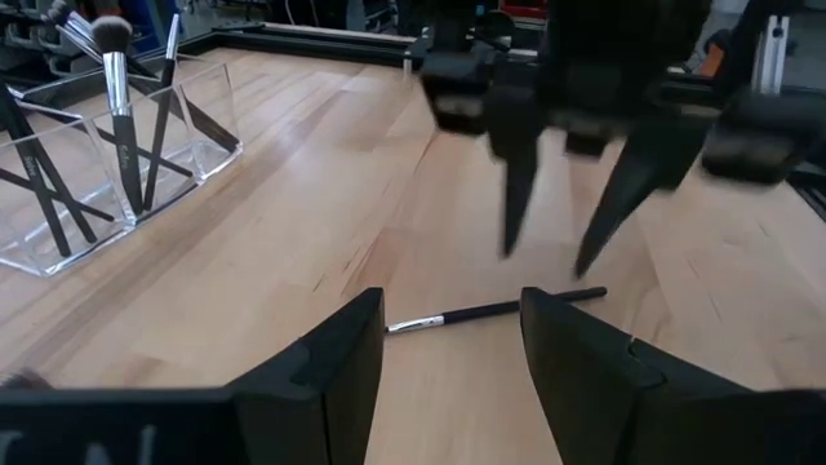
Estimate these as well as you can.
Is it true that the makeup brush @ (110,27) is anywhere but the left half of the image?
No.
Scanning the camera image from right to left, does the silver ferrule @ (112,58) show up earlier than the gripper?
No.
